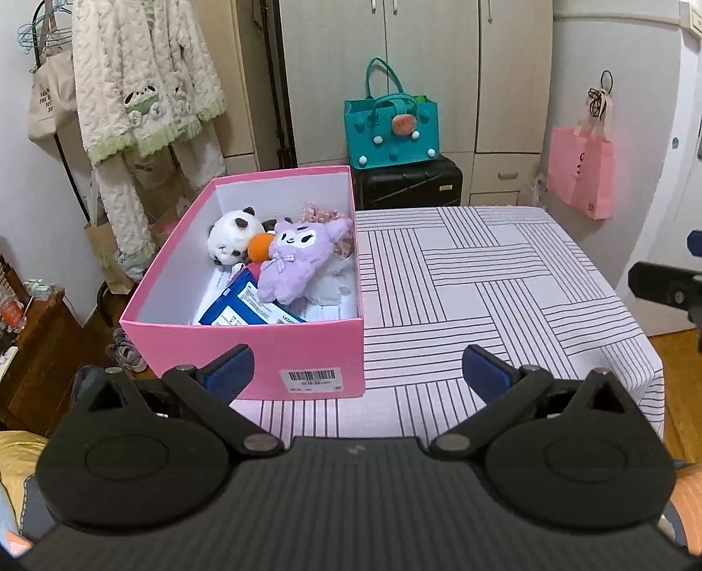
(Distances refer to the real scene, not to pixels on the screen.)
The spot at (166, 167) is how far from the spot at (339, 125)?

28.2 inches

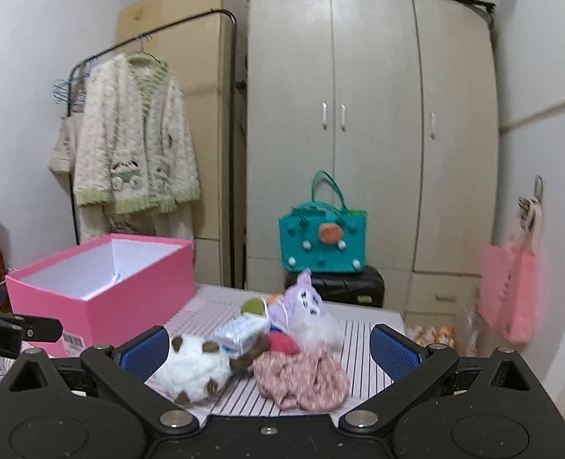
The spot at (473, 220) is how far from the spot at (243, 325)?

41.5 inches

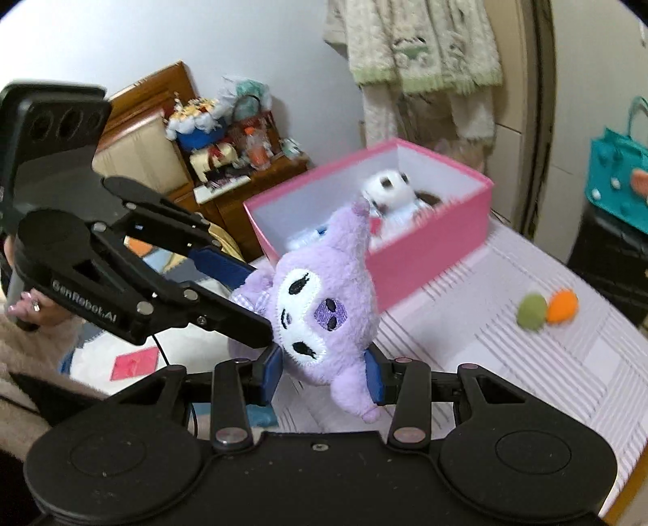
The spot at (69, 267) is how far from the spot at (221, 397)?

3.2 inches

